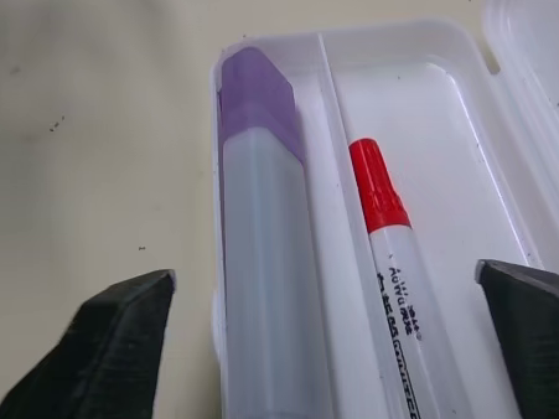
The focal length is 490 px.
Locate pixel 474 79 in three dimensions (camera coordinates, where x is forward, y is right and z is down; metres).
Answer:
(0.170, 0.068, -0.045)

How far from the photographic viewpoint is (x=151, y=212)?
161mm

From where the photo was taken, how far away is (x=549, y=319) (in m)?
0.076

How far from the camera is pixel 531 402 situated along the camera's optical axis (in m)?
0.080

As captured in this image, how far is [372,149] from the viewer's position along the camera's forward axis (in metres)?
0.152

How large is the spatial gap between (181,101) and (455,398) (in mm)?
138

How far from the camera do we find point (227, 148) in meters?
0.143

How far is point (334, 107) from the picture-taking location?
16.6 centimetres

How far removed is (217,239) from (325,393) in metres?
0.052

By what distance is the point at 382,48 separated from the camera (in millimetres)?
182

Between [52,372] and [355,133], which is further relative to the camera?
[355,133]

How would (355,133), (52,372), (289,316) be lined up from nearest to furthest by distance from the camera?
(52,372)
(289,316)
(355,133)

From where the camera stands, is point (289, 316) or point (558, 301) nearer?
point (558, 301)

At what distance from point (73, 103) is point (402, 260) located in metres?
0.138

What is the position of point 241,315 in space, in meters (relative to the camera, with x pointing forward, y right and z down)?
(0.119, -0.009, 0.026)

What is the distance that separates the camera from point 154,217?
16.0 cm

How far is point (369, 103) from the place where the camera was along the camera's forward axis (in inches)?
6.83

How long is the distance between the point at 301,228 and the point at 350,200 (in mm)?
22

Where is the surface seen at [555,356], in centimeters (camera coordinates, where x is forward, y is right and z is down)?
(7.3, 4.2, 2.3)

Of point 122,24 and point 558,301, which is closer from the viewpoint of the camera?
point 558,301

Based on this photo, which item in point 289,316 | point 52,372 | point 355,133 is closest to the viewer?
point 52,372

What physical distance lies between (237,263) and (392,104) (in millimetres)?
86

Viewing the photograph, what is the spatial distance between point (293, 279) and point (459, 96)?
0.320ft
